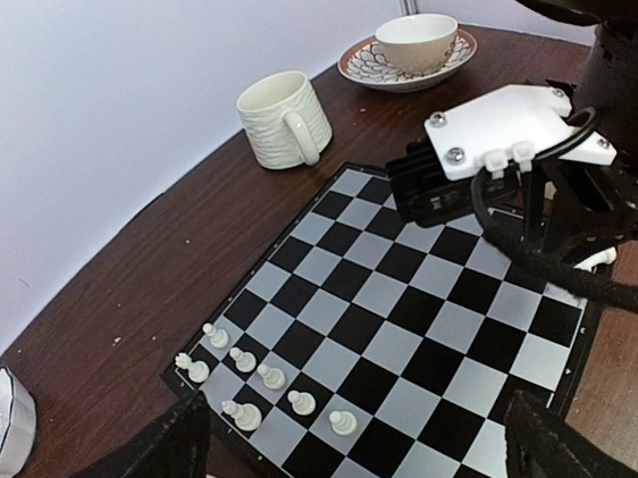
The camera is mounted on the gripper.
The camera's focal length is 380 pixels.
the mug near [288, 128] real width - 9.4 cm
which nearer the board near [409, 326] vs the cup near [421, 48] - the board
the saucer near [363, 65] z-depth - 56.5 cm
